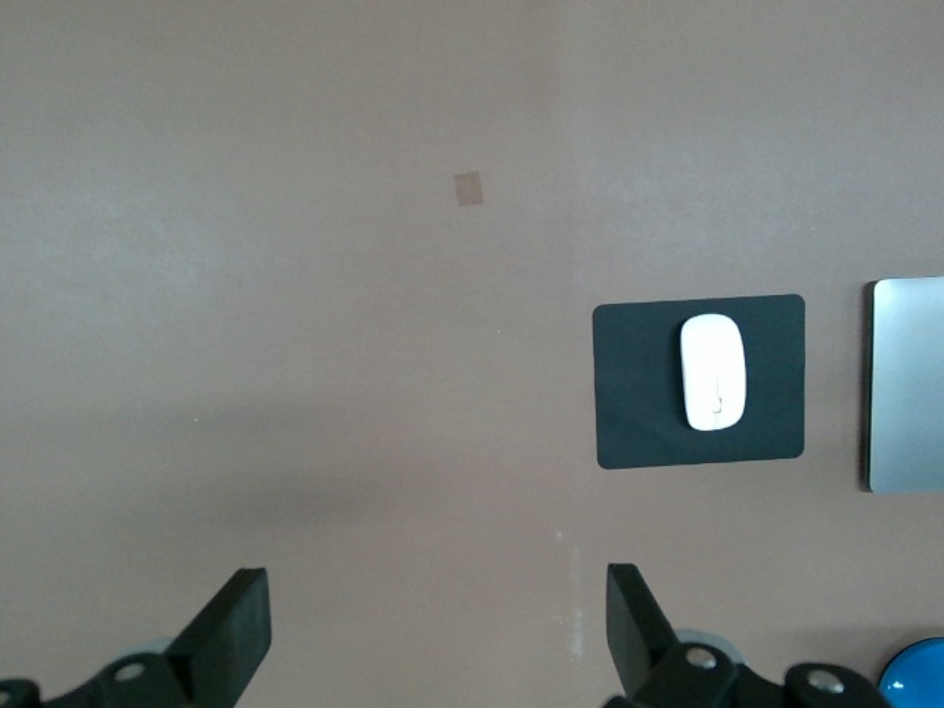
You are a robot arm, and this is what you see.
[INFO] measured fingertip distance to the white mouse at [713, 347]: 17.5 inches.
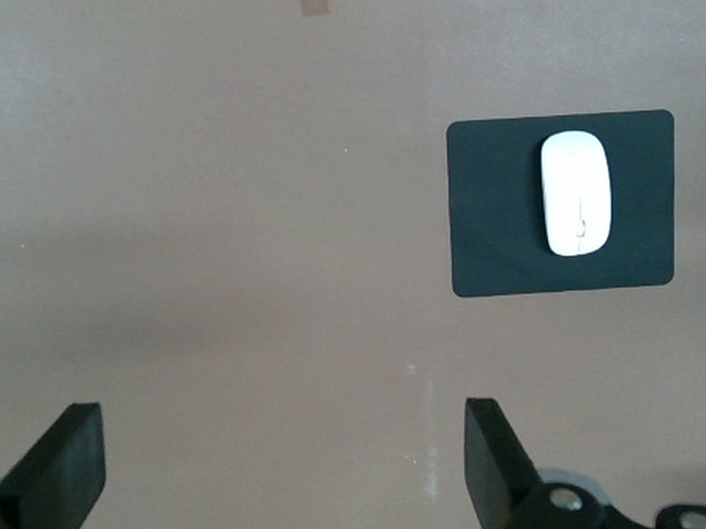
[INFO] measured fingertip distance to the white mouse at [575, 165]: 17.4 inches.
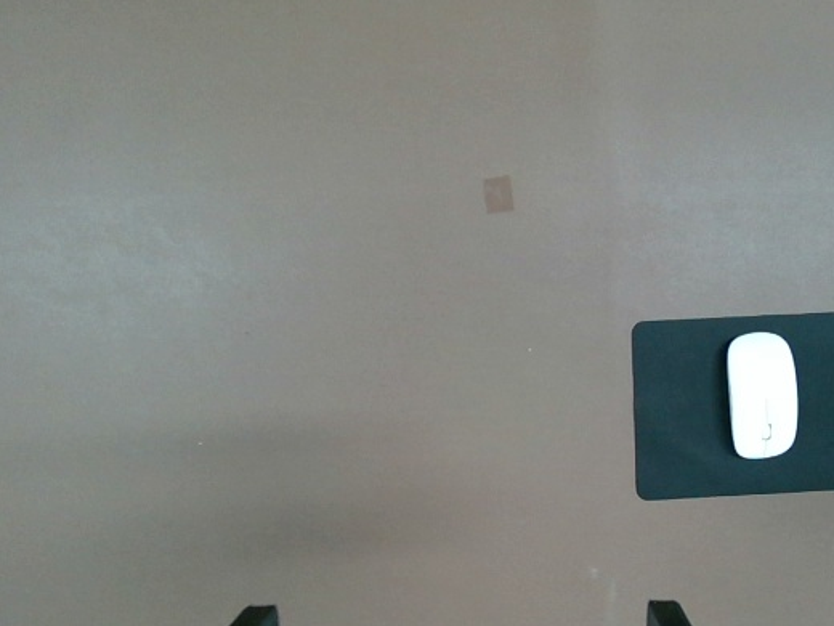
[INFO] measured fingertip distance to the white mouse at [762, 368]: 17.5 inches.
